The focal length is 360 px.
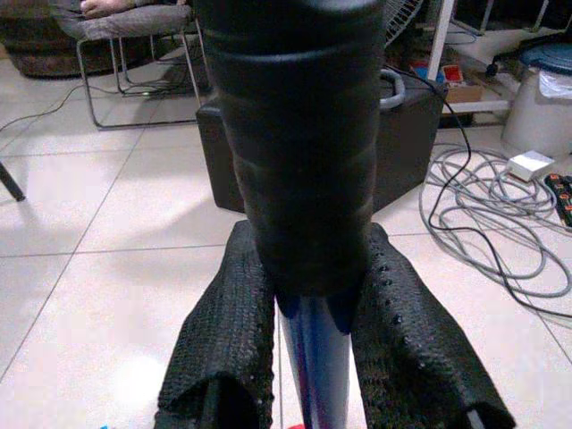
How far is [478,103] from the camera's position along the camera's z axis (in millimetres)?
1302

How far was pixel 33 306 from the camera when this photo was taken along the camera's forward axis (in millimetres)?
851

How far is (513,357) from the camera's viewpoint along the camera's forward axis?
2.375ft

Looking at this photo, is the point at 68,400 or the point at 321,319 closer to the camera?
the point at 321,319

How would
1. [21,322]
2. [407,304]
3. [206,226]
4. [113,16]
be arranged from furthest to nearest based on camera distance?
[113,16], [206,226], [21,322], [407,304]

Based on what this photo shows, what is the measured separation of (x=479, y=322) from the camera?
78.5 centimetres

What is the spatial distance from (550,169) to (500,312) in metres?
0.64

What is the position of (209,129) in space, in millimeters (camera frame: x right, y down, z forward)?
(-200, -206, 912)

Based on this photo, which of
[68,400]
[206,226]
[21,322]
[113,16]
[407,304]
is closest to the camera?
[407,304]

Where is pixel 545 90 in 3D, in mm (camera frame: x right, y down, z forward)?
(774, -361, 1086)

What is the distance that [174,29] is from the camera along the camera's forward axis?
1.31 meters

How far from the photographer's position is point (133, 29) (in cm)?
129.2

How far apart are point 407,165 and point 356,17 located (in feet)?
3.38

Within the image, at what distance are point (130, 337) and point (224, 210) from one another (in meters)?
0.43

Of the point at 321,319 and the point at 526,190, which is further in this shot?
the point at 526,190

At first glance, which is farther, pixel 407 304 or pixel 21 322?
pixel 21 322

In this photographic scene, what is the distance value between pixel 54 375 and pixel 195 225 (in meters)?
0.47

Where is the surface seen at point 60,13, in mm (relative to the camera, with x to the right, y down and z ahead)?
(-794, -683, 1245)

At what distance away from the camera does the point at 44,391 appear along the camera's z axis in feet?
2.30

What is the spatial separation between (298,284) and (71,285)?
39.33 inches

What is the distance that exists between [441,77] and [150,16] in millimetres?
1081

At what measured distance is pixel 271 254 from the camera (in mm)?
69

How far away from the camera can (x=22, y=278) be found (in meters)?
0.91
